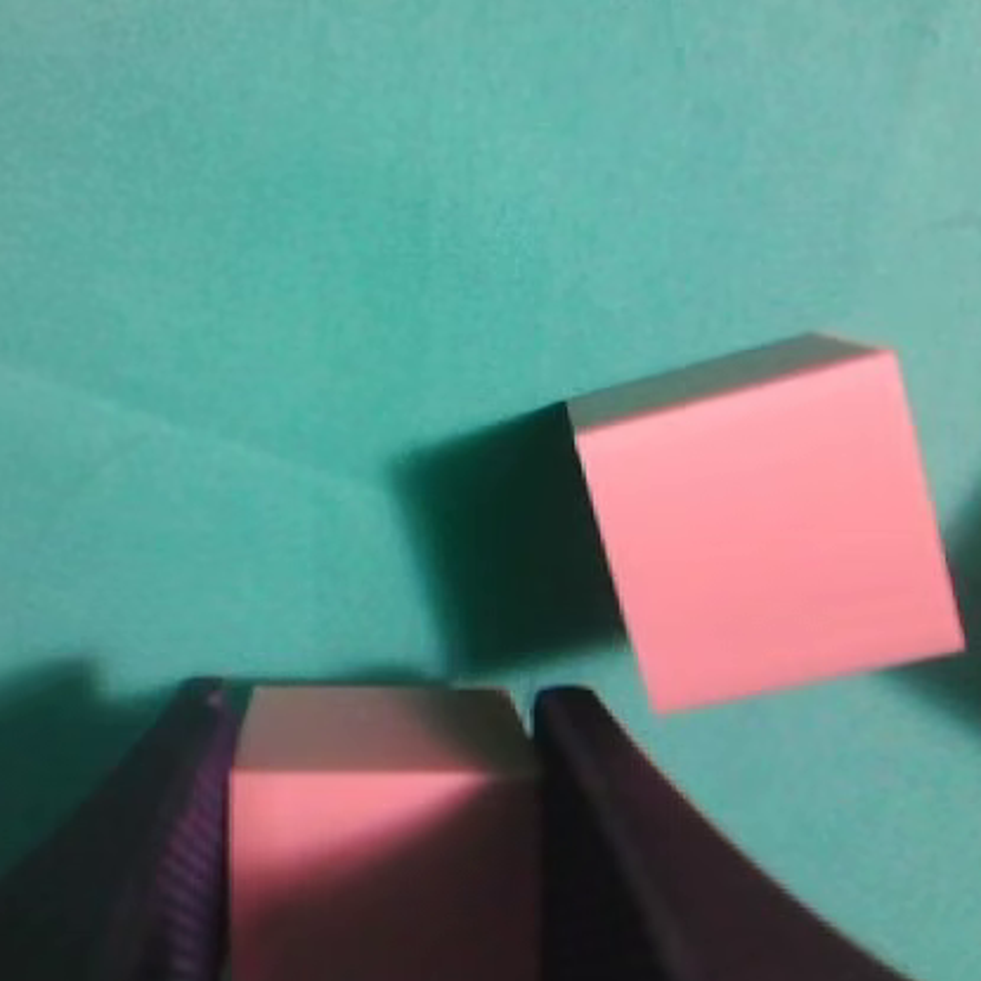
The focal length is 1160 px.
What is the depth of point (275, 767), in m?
0.110
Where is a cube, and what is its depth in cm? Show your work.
Position in the image: (767, 516)
Endpoints: (609, 563), (925, 482)
Size in pixels = sqrt((925 - 609)**2 + (563 - 482)**2) = 326 px
Real size ~ 3.0 cm
Distance = focal length * real size / size in pixels = 1160 * 3.0 / 326 = 10.7 cm
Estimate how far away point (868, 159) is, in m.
0.133
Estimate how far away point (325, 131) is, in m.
0.141
